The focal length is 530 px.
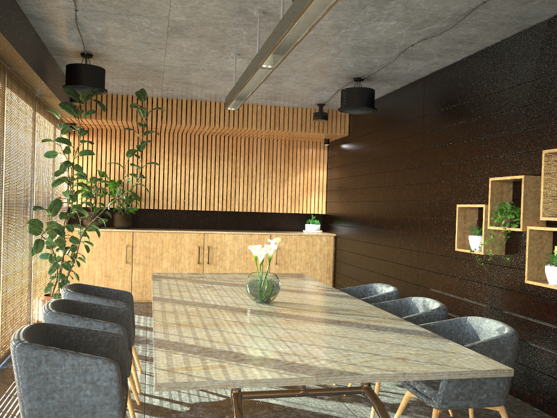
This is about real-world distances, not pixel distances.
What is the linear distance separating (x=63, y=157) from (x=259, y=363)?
24.3ft

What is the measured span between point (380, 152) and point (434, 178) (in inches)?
67.3

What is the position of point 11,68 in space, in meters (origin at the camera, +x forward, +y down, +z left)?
(5.45, -1.44, 2.75)

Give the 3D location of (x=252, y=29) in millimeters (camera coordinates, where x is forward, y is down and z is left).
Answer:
(5331, -1788, 258)

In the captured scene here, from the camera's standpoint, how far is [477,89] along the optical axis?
585 cm

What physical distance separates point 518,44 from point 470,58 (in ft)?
2.62

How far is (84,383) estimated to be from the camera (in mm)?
2975

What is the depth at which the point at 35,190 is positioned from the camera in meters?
6.88

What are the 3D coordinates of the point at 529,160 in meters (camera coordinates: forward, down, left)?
(5.01, -0.45, -2.33)

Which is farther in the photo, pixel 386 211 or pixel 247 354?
pixel 386 211

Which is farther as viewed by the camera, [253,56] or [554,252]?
[253,56]

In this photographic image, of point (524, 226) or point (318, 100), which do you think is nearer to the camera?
point (524, 226)

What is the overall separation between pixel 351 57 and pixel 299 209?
4.69 metres

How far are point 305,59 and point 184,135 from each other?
13.9 feet

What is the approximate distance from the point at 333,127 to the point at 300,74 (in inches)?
101

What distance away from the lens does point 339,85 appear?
7616 millimetres

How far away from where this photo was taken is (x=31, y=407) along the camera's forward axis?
9.65 ft

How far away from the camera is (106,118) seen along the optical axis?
870 centimetres

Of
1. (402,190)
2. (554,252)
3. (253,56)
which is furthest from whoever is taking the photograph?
(402,190)

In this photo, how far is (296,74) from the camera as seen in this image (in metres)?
7.10

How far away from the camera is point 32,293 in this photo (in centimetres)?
685

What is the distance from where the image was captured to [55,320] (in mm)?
3800

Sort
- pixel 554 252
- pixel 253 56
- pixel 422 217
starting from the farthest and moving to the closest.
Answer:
pixel 422 217 → pixel 253 56 → pixel 554 252
